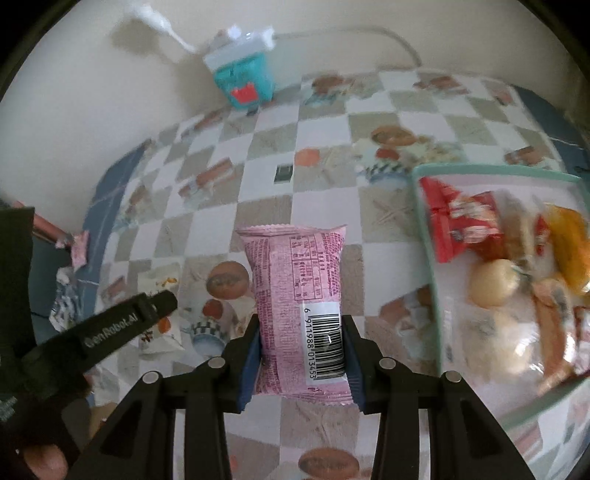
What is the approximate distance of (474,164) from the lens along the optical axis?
0.490 feet

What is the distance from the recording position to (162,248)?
26.3 cm

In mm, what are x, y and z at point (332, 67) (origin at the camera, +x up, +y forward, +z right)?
(339, 290, 59)

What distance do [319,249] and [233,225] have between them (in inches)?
6.09

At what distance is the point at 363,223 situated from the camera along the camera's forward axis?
0.195 meters

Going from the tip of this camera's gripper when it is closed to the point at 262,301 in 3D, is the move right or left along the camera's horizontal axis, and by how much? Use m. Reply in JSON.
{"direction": "left", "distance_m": 0.018}

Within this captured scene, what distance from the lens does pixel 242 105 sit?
1.022 ft

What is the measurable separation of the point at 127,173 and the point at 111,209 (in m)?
0.098

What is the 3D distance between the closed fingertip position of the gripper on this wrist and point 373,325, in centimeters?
7.0

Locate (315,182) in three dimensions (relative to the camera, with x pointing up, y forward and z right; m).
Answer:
(0.080, 0.224, 0.017)

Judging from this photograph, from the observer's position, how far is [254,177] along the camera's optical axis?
251 millimetres

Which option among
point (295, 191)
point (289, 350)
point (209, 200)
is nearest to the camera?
point (289, 350)

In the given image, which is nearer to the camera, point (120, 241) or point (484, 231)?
point (484, 231)

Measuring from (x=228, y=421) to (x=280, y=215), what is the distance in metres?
0.211

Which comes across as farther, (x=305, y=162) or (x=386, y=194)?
(x=305, y=162)

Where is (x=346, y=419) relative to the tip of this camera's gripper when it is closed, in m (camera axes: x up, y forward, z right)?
(-0.091, 0.017, 0.037)

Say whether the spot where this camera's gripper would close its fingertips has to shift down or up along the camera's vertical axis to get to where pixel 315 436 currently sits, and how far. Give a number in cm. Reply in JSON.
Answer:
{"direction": "down", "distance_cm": 11.0}

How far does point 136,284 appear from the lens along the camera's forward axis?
26.0cm

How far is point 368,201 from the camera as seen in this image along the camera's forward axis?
201 mm

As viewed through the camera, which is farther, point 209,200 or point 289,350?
point 209,200

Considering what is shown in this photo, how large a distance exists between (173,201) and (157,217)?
36 mm

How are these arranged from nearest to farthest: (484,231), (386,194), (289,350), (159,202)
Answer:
(289,350) < (484,231) < (386,194) < (159,202)

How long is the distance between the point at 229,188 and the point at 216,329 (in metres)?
0.164

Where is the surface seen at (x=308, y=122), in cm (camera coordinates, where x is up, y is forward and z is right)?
(18.2, 26.0, 1.3)

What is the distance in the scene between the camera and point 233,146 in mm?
287

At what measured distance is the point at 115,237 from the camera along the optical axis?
1.051ft

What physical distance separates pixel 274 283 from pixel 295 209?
0.433 feet
